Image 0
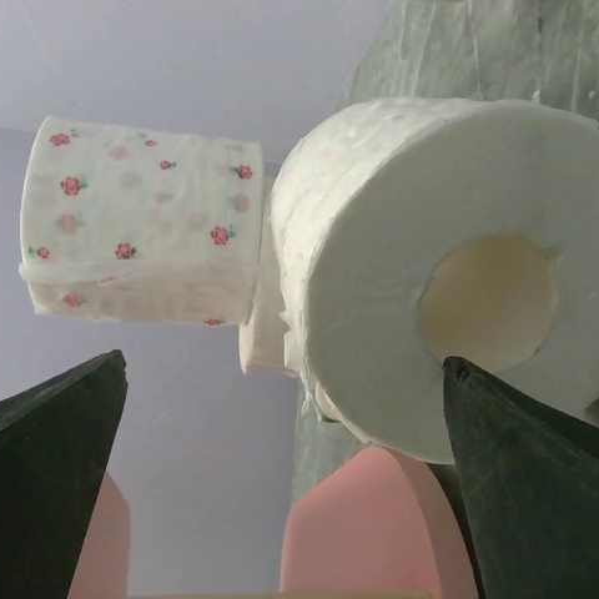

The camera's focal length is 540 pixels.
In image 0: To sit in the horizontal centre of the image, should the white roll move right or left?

Right

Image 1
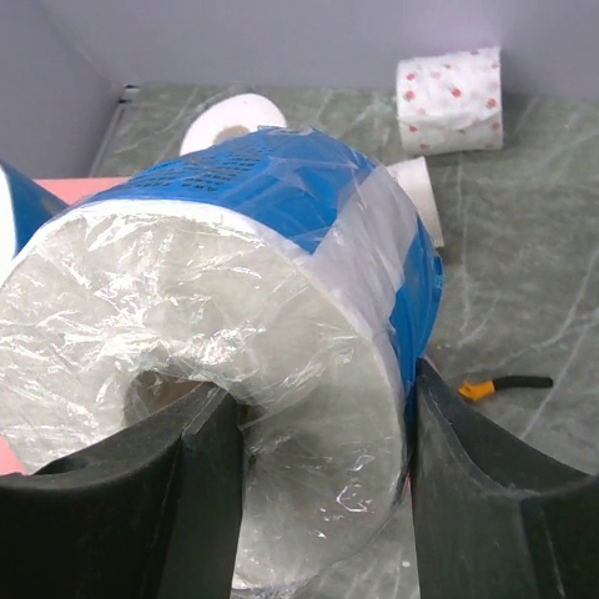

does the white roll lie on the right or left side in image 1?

Right

